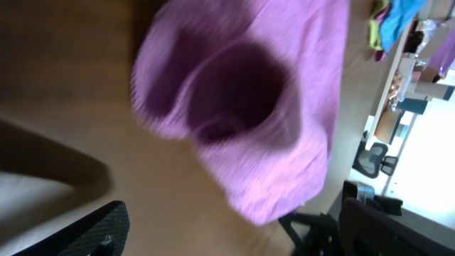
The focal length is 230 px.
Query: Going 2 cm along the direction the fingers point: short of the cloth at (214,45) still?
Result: Yes
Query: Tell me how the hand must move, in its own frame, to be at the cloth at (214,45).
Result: Left: 0.6 cm, up: 5.9 cm and forward: 4.3 cm
